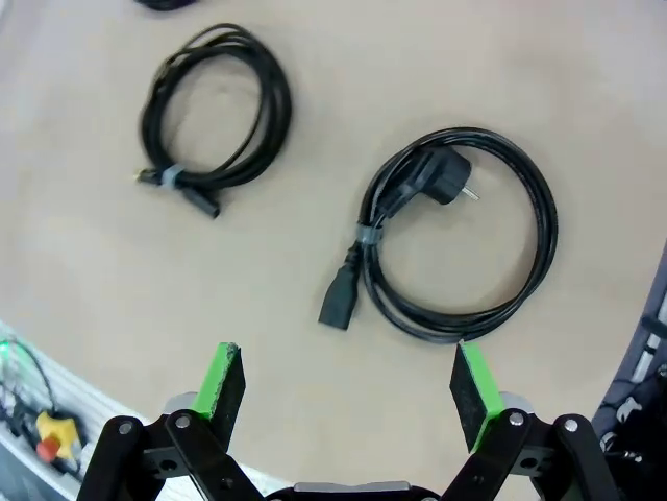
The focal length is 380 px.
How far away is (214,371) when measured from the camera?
0.117 meters

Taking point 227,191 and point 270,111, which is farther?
point 227,191

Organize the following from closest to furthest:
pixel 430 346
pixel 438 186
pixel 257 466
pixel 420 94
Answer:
pixel 438 186, pixel 420 94, pixel 430 346, pixel 257 466

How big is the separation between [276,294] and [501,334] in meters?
0.186

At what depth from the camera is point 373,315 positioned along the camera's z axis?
0.294m

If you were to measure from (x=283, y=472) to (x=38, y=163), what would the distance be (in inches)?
17.05

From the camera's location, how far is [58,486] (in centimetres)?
53.4

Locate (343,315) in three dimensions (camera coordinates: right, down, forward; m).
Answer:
(0.006, 0.041, 0.277)

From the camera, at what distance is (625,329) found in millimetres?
262

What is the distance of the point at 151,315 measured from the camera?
0.326 meters

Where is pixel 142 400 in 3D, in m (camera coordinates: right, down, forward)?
(-0.204, 0.148, 0.345)

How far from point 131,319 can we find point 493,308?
329mm

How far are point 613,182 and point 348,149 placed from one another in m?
0.223

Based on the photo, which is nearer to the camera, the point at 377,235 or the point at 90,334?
the point at 377,235

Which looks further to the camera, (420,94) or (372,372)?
(372,372)

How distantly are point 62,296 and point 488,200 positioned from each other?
0.438 m

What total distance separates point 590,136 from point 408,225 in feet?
0.569

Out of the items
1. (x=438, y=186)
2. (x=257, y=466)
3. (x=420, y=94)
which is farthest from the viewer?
(x=257, y=466)

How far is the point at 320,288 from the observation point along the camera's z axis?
0.297 metres

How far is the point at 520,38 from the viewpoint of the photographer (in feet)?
0.799

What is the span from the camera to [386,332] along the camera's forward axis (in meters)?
0.294

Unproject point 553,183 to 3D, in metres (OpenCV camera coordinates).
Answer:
(0.171, -0.060, 0.258)

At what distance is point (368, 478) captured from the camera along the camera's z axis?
317 mm
